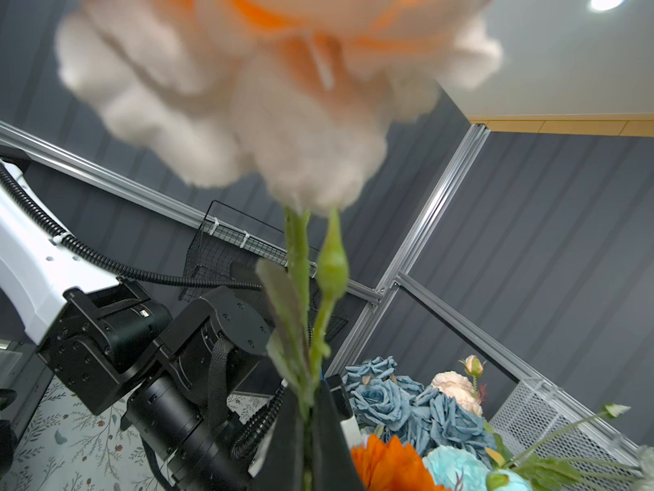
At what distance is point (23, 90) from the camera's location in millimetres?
401

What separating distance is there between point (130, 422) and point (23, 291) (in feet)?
0.441

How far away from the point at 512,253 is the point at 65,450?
942mm

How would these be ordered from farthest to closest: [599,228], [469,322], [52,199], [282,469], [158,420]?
[469,322]
[599,228]
[52,199]
[158,420]
[282,469]

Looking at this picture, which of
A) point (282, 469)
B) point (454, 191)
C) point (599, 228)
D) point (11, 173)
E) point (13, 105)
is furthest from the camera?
point (454, 191)

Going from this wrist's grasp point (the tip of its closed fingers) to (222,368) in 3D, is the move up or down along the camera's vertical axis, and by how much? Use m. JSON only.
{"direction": "down", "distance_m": 0.034}

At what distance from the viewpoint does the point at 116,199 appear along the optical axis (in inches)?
19.99

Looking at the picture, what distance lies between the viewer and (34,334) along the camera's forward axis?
208 millimetres

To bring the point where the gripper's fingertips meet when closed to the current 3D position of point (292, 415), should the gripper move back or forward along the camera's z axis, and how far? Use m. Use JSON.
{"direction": "back", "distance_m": 0.020}

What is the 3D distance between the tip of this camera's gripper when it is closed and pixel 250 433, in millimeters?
159

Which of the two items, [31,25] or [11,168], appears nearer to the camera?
[11,168]

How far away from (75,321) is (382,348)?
79.1 centimetres

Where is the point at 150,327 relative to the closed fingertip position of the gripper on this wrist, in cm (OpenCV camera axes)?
(-15.2, 2.1, 14.4)

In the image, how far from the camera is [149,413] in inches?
8.23

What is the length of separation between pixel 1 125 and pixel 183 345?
510 mm

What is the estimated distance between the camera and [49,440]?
42.6 cm

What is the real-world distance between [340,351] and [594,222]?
705 mm

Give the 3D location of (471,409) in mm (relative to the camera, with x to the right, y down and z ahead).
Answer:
(218, 233, 441)

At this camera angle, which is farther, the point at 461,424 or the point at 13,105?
the point at 13,105

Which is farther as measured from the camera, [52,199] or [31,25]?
[52,199]

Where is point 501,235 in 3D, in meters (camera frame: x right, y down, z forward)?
(0.427, -0.025, 0.708)

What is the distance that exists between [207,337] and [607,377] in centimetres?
65.1

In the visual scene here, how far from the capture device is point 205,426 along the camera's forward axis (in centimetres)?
21.5

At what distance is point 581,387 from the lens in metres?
0.521

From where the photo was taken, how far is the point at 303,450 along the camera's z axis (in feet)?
0.228

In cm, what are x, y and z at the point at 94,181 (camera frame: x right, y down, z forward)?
(-42.3, -10.8, 46.8)

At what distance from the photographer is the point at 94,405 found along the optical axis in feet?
0.652
